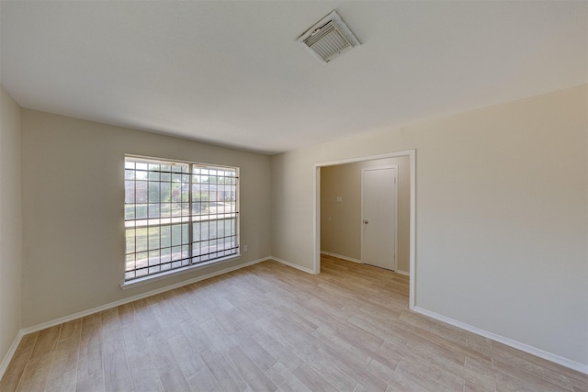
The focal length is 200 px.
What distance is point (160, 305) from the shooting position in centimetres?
273

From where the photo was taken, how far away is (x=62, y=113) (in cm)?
232

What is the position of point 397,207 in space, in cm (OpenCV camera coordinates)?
(207, 24, 400)

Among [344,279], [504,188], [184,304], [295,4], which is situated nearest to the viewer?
[295,4]

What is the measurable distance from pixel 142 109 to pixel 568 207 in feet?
14.0

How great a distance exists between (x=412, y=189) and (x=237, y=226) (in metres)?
3.23

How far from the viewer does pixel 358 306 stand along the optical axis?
2.72 meters

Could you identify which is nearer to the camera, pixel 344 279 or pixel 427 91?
pixel 427 91

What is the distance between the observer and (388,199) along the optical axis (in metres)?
4.12

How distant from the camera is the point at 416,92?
183cm

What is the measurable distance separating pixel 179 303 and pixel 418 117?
398cm

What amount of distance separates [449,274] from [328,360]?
1732 mm

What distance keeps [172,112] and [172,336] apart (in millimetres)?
2458

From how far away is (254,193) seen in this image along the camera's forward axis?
14.5ft

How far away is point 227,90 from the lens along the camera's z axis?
1.79 meters

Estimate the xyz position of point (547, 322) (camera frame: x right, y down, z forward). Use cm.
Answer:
(235, 118, 185)

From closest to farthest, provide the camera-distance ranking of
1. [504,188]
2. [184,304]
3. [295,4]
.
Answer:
1. [295,4]
2. [504,188]
3. [184,304]

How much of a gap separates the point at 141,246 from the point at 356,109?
140 inches

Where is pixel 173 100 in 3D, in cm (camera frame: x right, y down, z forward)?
(-120, -95, 198)

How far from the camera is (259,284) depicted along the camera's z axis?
3.38 meters

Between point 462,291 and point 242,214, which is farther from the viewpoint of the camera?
point 242,214

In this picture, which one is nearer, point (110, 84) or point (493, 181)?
point (110, 84)

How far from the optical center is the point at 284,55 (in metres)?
1.33
